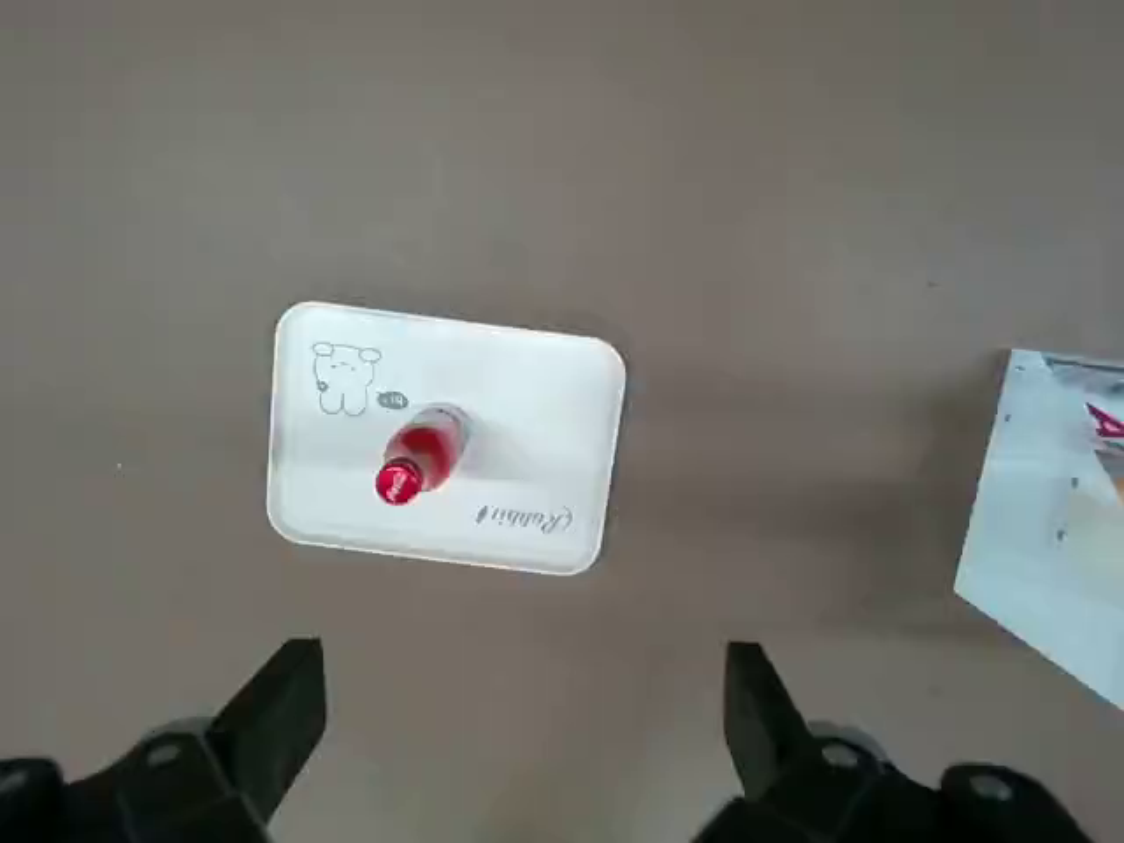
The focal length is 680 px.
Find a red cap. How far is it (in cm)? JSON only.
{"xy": [399, 478], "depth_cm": 43.8}
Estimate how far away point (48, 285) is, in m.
0.59
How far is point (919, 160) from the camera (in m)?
0.58
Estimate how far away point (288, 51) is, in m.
0.56
